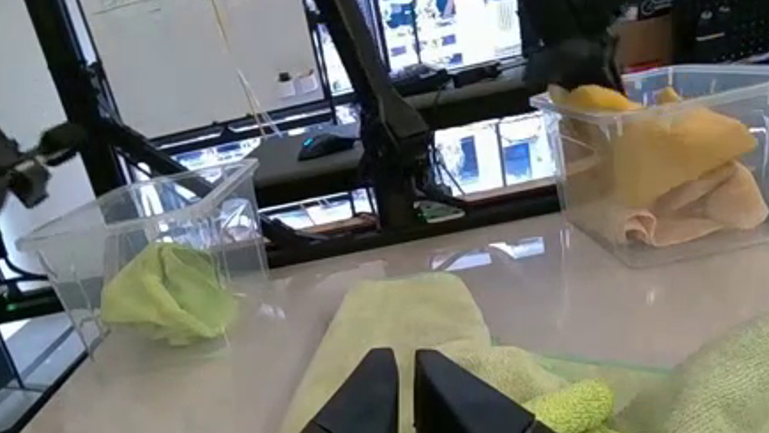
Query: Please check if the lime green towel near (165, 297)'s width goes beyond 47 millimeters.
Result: yep
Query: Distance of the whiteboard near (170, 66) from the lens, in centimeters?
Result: I'd say 325.5 centimeters.
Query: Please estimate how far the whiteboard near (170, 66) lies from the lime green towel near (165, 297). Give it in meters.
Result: About 3.107 meters.
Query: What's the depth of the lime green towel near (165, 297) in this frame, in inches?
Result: I'd say 20.7 inches.
